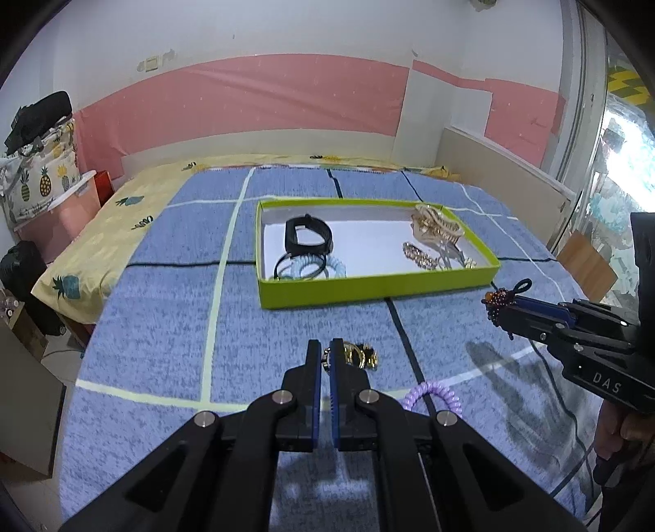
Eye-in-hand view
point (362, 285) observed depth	21.7 cm
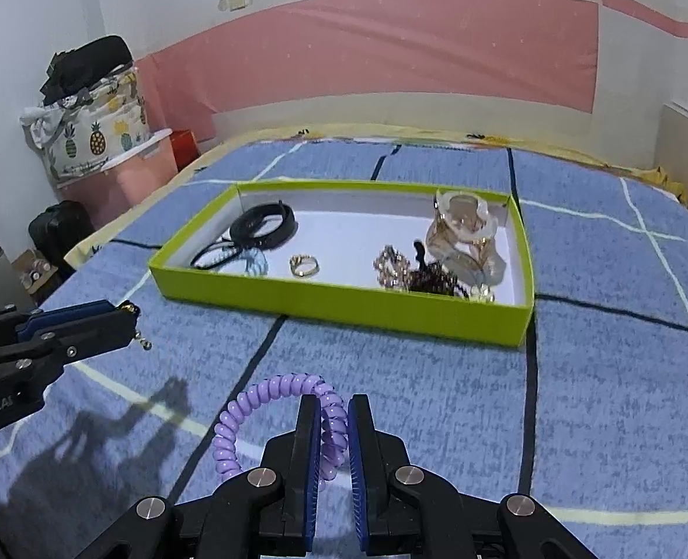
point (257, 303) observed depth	24.1 cm
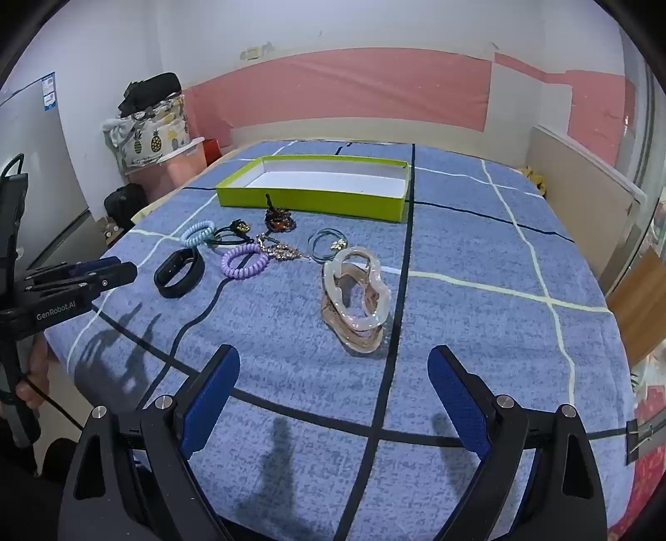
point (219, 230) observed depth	30.4 cm
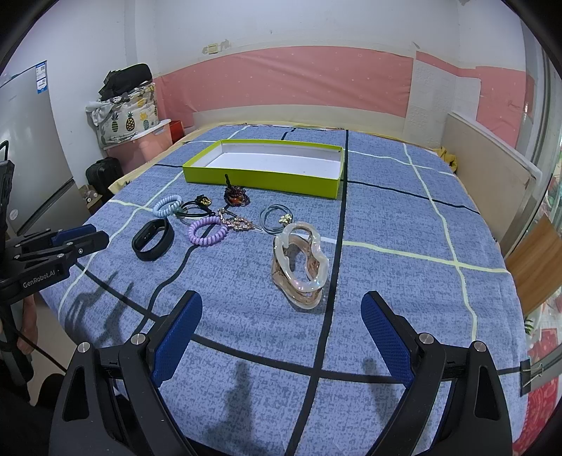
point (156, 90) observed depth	143.4 cm
